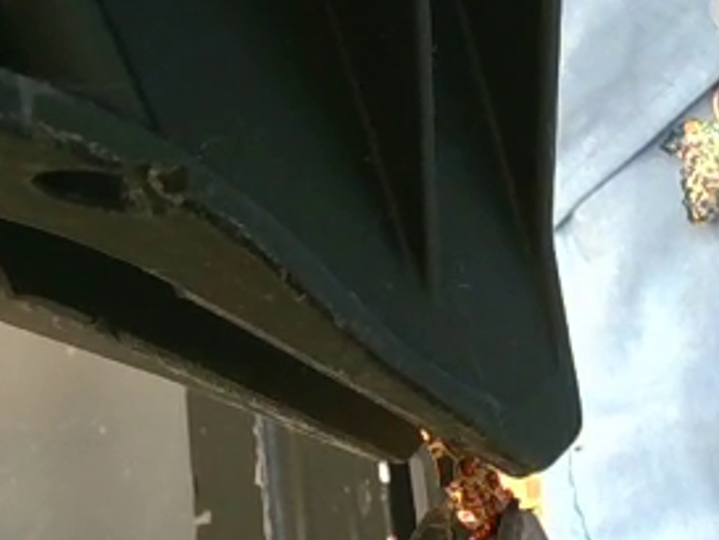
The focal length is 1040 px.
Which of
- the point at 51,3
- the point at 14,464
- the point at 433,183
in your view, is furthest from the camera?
the point at 14,464

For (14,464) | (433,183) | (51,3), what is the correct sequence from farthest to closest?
1. (14,464)
2. (433,183)
3. (51,3)

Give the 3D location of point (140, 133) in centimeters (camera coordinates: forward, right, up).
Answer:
(7.4, -1.4, 0.9)

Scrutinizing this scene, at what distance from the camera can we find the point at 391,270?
107 mm

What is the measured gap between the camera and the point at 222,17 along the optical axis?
9.4 centimetres

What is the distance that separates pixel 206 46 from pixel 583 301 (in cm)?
19.8

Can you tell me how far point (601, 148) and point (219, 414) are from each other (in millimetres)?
204

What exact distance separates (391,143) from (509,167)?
0.023 m

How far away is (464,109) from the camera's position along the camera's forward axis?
0.119 m

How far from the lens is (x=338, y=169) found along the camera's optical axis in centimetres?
10.3

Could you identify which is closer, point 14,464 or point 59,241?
point 59,241

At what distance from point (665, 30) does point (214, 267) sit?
0.187m

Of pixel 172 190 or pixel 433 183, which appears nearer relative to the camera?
pixel 172 190

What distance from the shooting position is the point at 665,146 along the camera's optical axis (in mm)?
258

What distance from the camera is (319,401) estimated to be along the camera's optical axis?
135 millimetres

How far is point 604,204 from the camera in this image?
0.887 feet

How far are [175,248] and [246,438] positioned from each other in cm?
31.4

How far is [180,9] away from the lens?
90 millimetres

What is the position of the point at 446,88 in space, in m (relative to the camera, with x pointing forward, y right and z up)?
(0.117, 0.010, 0.020)

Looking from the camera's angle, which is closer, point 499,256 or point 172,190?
point 172,190

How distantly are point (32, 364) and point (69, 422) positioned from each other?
5.2 cm

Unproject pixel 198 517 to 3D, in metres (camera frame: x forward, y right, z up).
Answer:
(0.411, -0.063, -0.098)

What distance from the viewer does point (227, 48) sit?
0.094 meters
